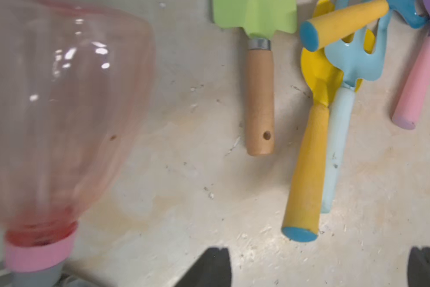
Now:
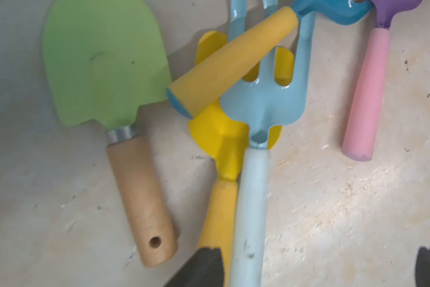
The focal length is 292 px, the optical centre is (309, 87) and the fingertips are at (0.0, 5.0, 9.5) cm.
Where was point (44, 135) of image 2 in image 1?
[193, 28]
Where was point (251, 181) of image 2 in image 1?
[341, 111]
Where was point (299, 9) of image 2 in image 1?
[388, 4]
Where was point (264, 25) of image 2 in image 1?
[369, 4]
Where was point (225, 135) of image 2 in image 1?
[318, 77]
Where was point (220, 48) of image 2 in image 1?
[334, 10]
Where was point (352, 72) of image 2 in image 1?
[406, 64]
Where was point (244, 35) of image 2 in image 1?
[354, 6]
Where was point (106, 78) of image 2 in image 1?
[257, 2]
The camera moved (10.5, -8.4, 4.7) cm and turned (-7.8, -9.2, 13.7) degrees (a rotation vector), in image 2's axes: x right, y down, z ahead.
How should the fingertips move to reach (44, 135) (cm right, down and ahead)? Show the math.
In image 1: (193, 28)
Lens distortion: small
With the camera's turn undone = (193, 28) rotated by (7.8, 9.2, -13.7) degrees = (227, 13)
Parallax in x = 227 - 44 = 183 px
Pixels from centre = 227 - 309 = -82 px
Depth = (focal length * move right - pixels from centre * move ahead) / parallax = (292 * 10.5 - (-82) * 4.7) / 183 = (3066 - (-385.4)) / 183 = 3451.4 / 183 = 18.9 cm
Right of the camera: about -17.3 cm
Down from the camera: about 2.9 cm
From the fingertips = (right, down, depth) - fingertips = (-17.3, 2.9, 18.9) - (0.0, 5.0, 9.5) = (-17.3, -2.1, 9.4) cm
Between the fingers? no
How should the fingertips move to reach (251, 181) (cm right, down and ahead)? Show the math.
In image 1: (341, 111)
Lens distortion: small
With the camera's turn undone = (341, 111) rotated by (7.8, 9.2, -13.7) degrees = (390, 57)
Parallax in x = 390 - 251 = 139 px
Pixels from centre = 390 - 309 = 81 px
Depth = (focal length * move right - pixels from centre * move ahead) / parallax = (292 * 10.5 - 81 * 4.7) / 139 = (3066 - 380.7) / 139 = 2685.3 / 139 = 19.3 cm
Right of the camera: about -3.9 cm
Down from the camera: about 5.9 cm
From the fingertips = (right, down, depth) - fingertips = (-3.9, 5.9, 19.3) - (0.0, 5.0, 9.5) = (-3.9, 0.9, 9.8) cm
Between the fingers? no
